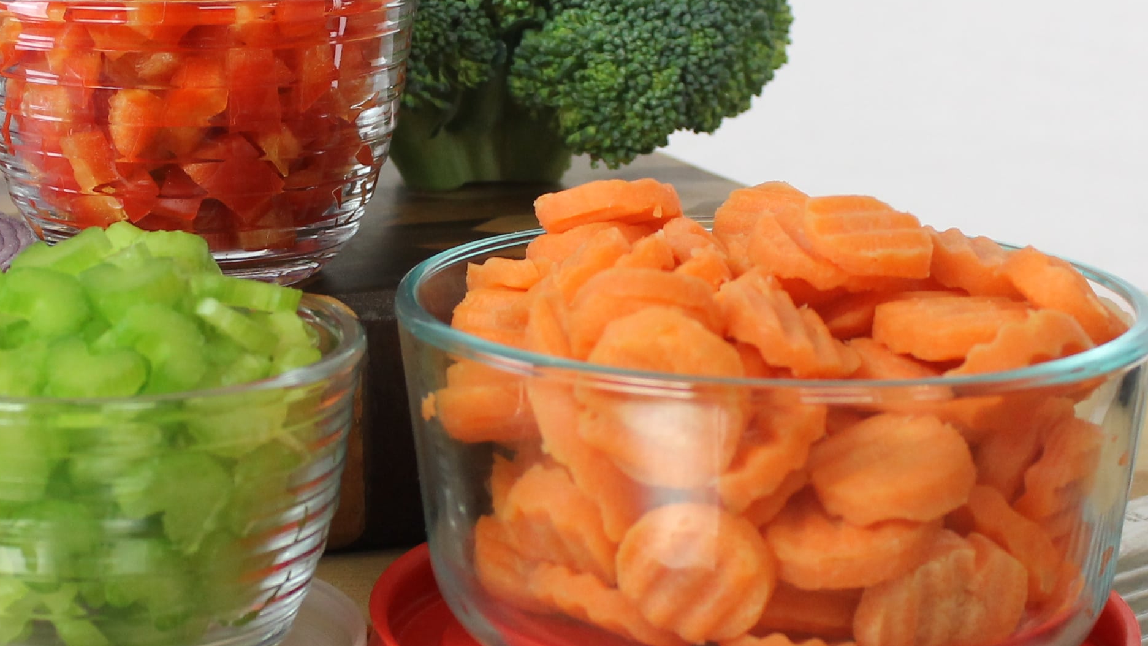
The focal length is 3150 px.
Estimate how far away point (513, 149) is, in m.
0.854
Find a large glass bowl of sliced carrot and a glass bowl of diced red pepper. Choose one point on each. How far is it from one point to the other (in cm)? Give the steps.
Large glass bowl of sliced carrot: at (770, 452), depth ≈ 55.2 cm
Glass bowl of diced red pepper: at (192, 70), depth ≈ 68.2 cm
Gap across the image ≈ 13.0 cm
Depth gap = 68.2 − 55.2 = 13.0 cm
Total distance = √(gap across the image² + depth gap²) = √(13.0² + 13.0²) = 18.4 cm
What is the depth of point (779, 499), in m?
0.560
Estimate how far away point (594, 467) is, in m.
0.566
